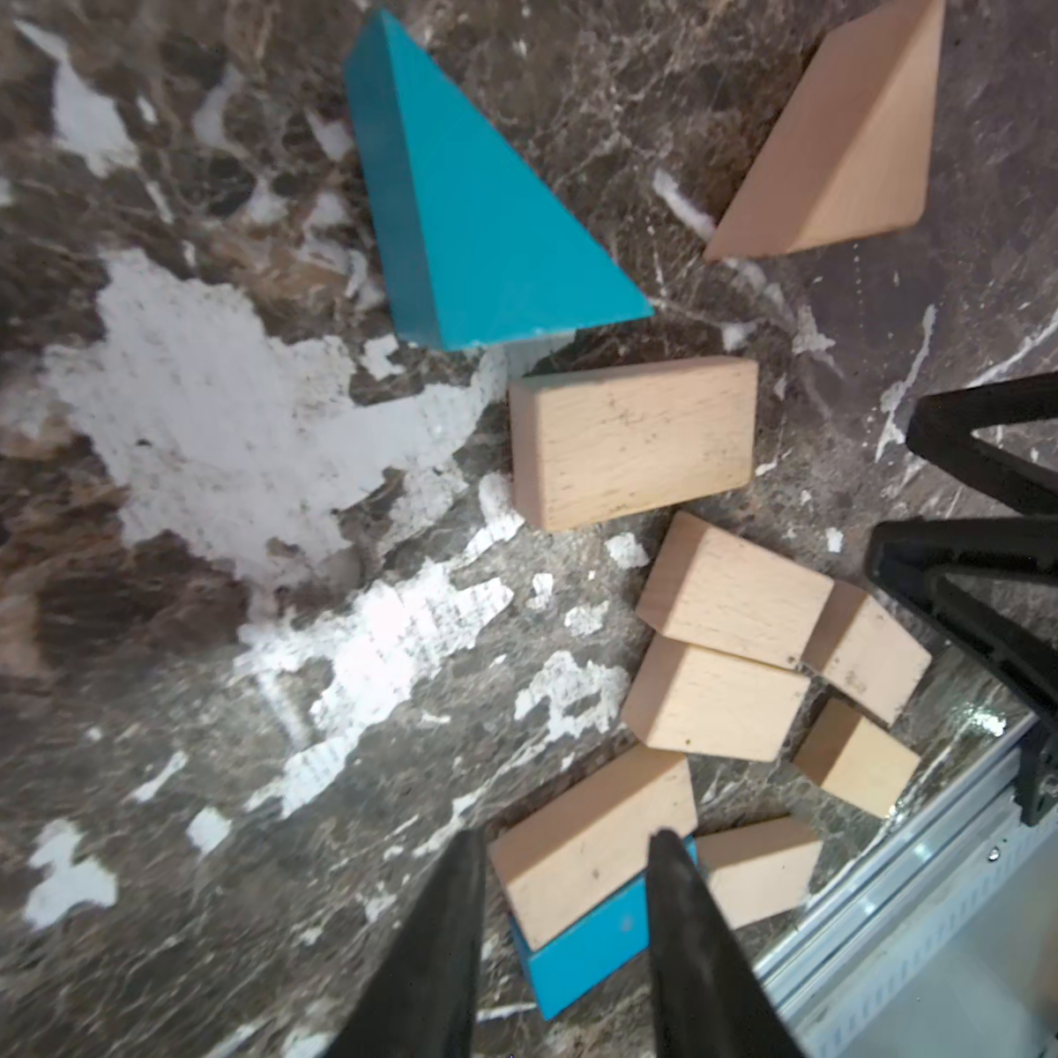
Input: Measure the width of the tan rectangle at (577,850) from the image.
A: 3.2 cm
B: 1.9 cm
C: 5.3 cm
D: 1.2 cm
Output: A: 3.2 cm
